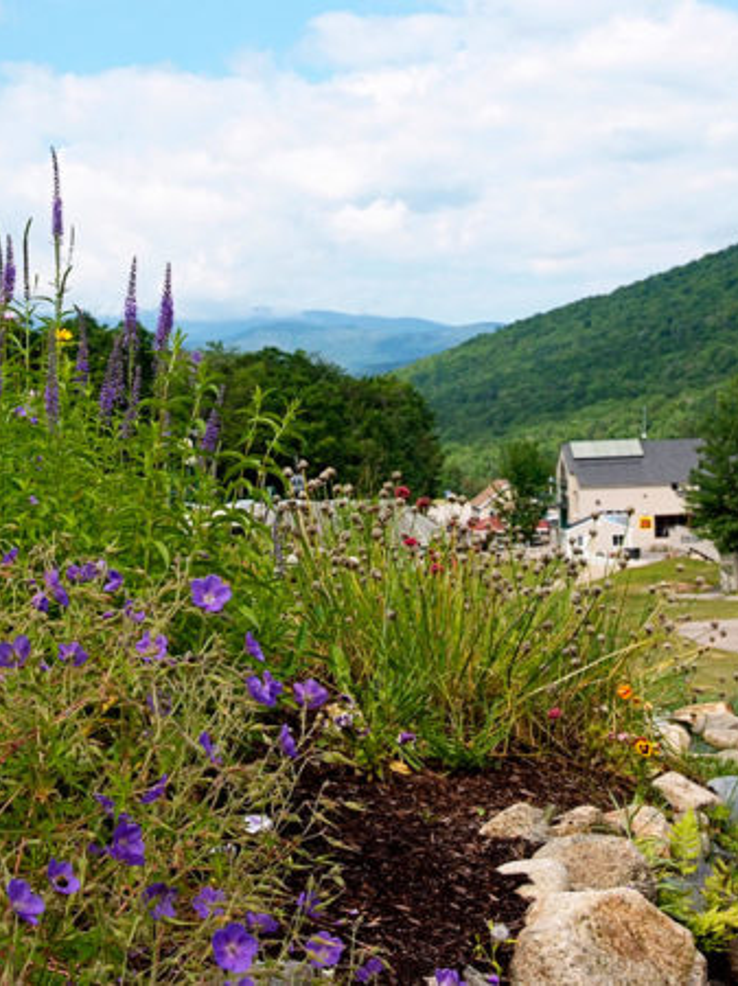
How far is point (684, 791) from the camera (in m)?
4.47
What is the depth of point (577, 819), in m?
3.91
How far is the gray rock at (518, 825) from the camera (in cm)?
377.3
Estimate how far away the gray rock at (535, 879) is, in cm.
341.4
